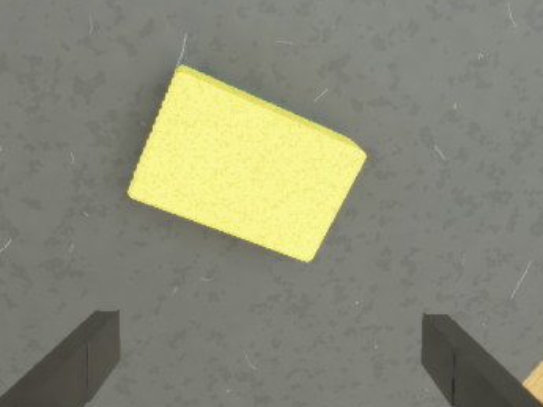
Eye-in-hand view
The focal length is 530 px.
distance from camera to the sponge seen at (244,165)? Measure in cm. 25.2 centimetres
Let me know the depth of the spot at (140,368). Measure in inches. 12.9 inches
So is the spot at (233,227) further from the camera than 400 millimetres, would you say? No
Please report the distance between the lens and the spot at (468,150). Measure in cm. 30.3 centimetres
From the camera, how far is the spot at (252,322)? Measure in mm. 326 millimetres
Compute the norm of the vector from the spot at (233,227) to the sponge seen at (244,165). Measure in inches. 1.3 inches
